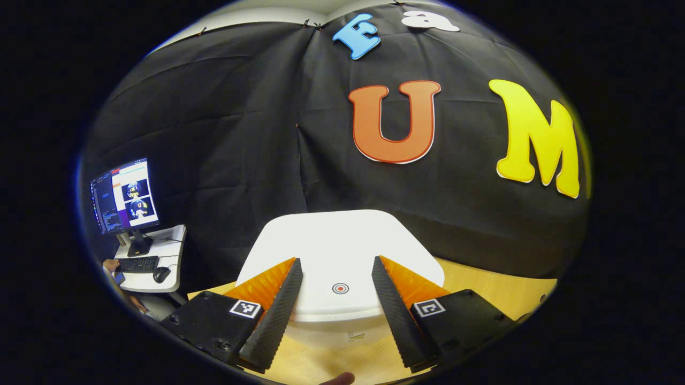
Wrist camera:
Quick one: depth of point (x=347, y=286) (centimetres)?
~13.2 centimetres

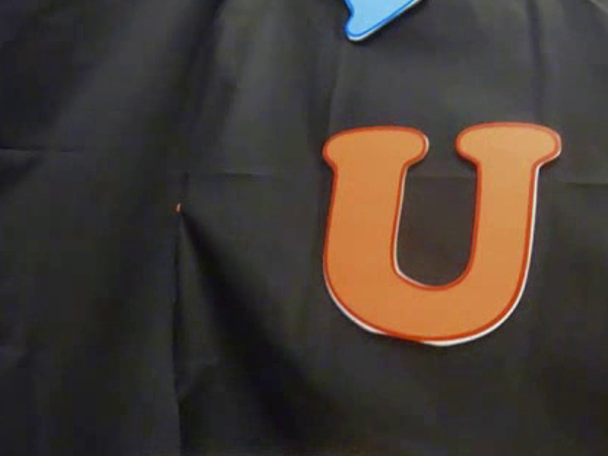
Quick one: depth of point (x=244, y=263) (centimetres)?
~66.6 centimetres

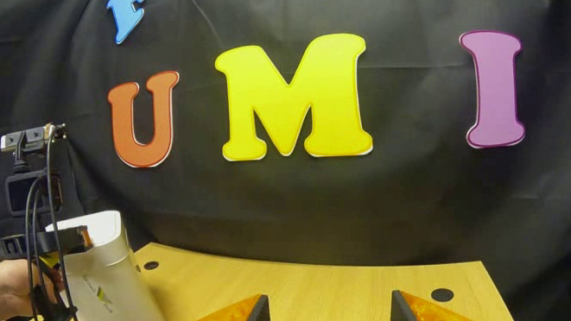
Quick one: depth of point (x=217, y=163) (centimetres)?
~70.8 centimetres

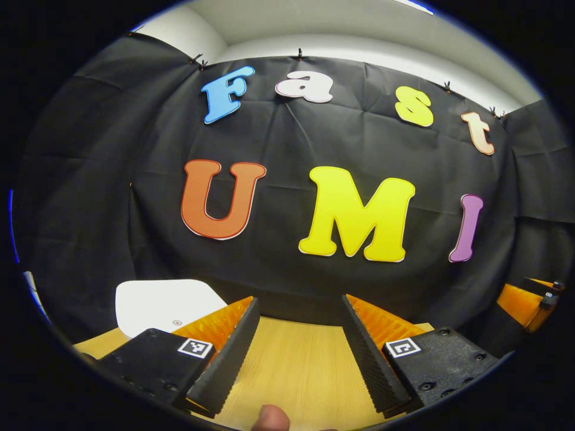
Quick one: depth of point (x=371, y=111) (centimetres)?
~53.0 centimetres

